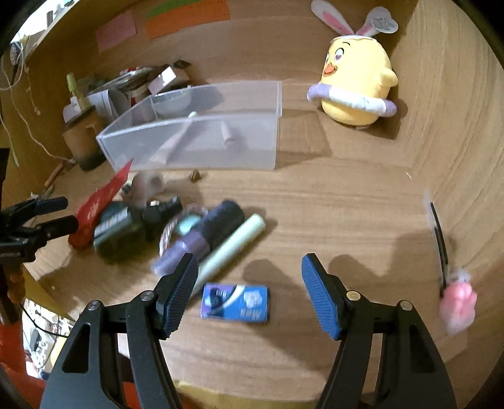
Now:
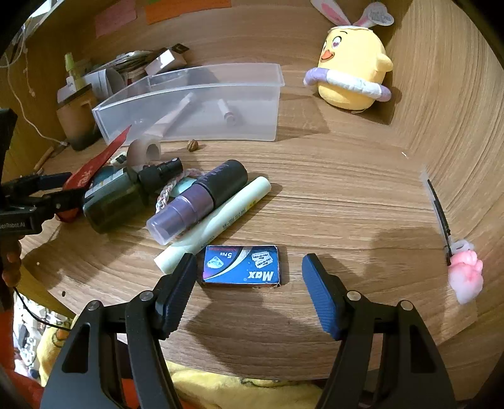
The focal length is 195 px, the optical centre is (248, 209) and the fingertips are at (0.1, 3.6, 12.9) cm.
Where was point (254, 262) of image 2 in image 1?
[246, 301]
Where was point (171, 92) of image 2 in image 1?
[171, 123]
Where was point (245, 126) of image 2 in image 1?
[245, 153]
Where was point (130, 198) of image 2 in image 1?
[135, 236]
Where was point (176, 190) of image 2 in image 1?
[178, 227]
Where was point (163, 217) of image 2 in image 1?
[165, 261]
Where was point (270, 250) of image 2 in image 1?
[261, 290]
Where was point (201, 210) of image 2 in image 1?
[199, 253]
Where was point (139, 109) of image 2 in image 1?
[142, 134]
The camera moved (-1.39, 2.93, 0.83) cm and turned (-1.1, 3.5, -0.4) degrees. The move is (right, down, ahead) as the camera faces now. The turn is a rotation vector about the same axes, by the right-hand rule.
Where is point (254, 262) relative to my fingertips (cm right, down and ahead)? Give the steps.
Match in image 1: (246, 301)
Lens distortion: too large to triangulate
Depth by eye ~ 12.0 cm
Right of the camera = (x - centre x) * depth / focal length = (254 - 248) * 12.0 / 195 = 0.4 cm
Down from the camera = (y - centre y) * depth / focal length = (262 - 209) * 12.0 / 195 = 3.3 cm
Offset = (right, down, depth) - fingertips = (0.4, 3.3, 12.0) - (0.1, 3.6, 12.9) = (0.3, -0.3, -0.9) cm
Between the fingers? yes
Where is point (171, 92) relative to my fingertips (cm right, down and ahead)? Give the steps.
Match in image 1: (171, 123)
Lens distortion: too large to triangulate
Depth by eye ~ 17.6 cm
Right of the camera ~ -8.6 cm
Down from the camera ~ -12.9 cm
Offset = (right, down, depth) - fingertips = (-8.6, -12.9, 17.6) - (0.1, 3.6, 12.9) = (-8.7, -16.5, 4.7) cm
Between the fingers? no
